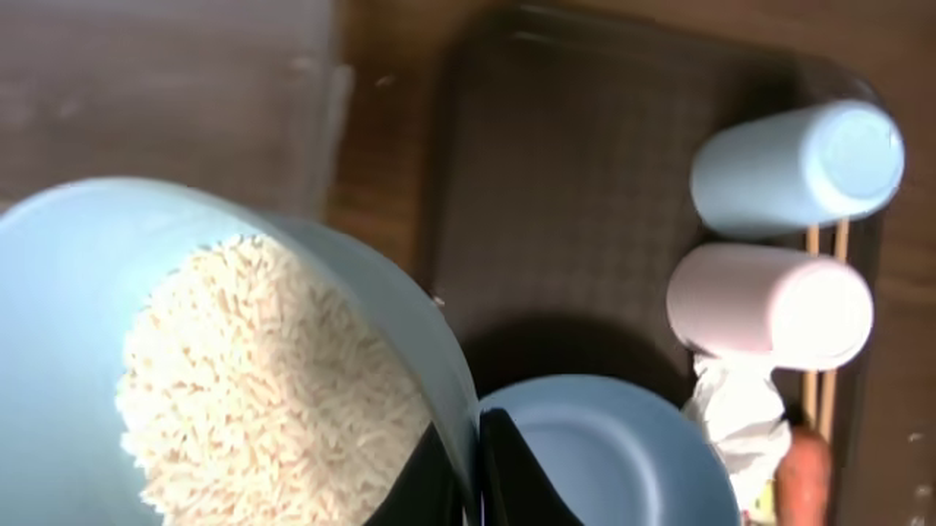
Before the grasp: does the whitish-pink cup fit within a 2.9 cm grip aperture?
No
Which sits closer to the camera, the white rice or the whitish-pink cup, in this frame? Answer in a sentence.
I'd say the white rice.
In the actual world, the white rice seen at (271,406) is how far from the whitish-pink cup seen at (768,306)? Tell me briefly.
Around 22.8 cm, point to point.
